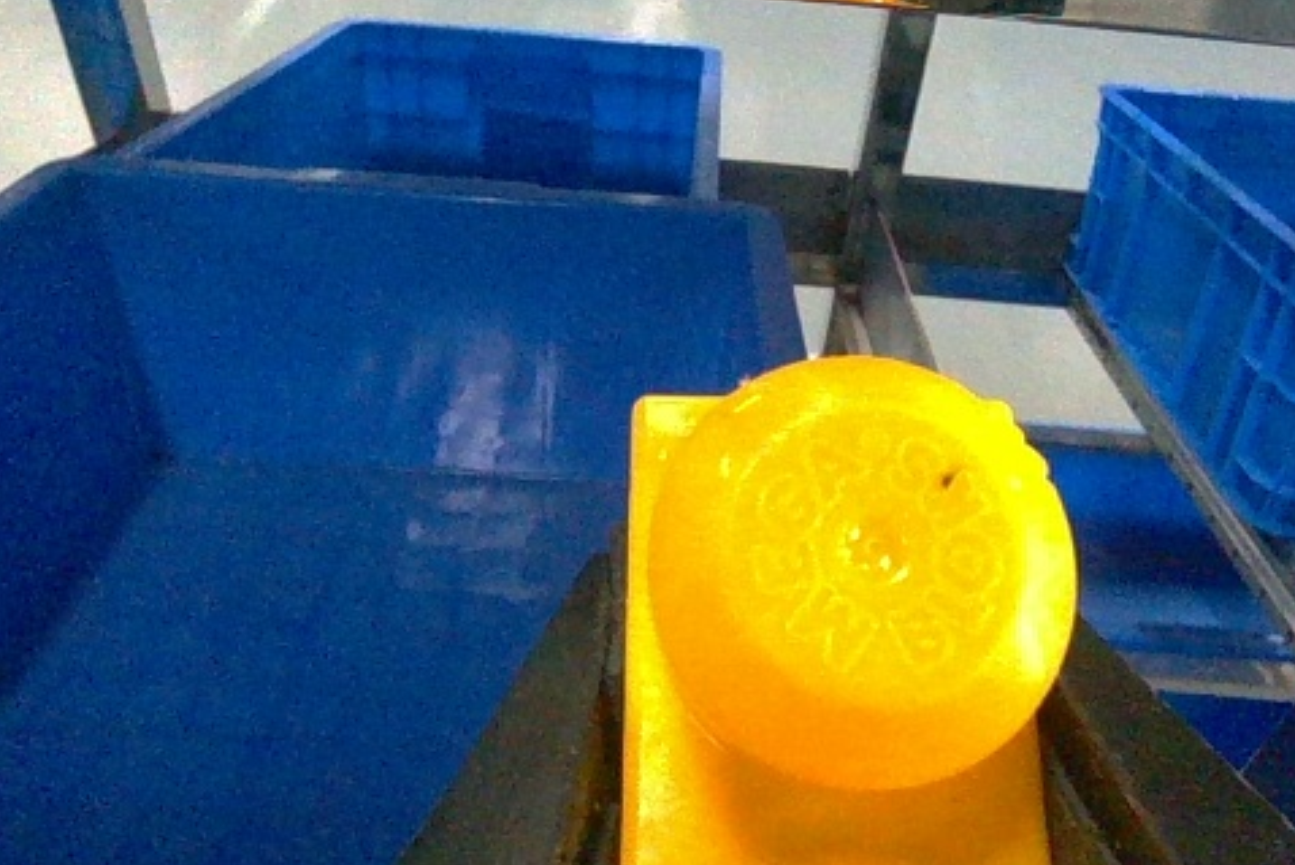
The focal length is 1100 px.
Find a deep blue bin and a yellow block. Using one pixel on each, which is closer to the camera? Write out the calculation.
Deep blue bin: pixel (215, 475), depth ≈ 59.6 cm
Yellow block: pixel (852, 573), depth ≈ 6.6 cm
Comparison: 6.6 < 59.6
Answer: yellow block
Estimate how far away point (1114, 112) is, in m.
0.93
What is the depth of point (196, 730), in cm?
45.7
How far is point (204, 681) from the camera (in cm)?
47.9
